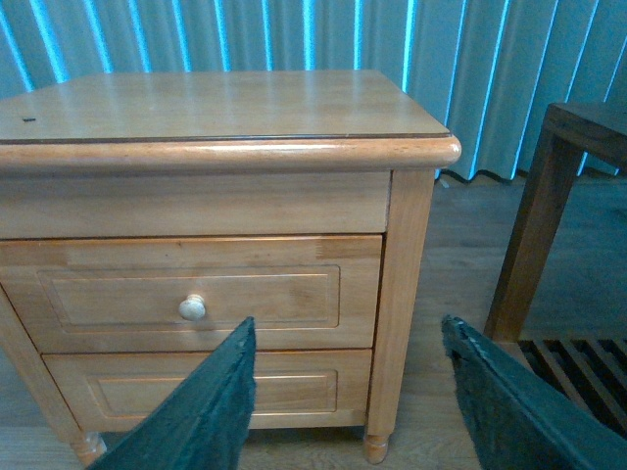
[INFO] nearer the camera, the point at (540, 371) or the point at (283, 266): the point at (283, 266)
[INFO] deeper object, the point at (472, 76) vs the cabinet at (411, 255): the point at (472, 76)
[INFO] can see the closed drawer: yes
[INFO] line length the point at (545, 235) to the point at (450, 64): 776 millimetres
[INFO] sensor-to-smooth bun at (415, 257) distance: no smooth bun visible
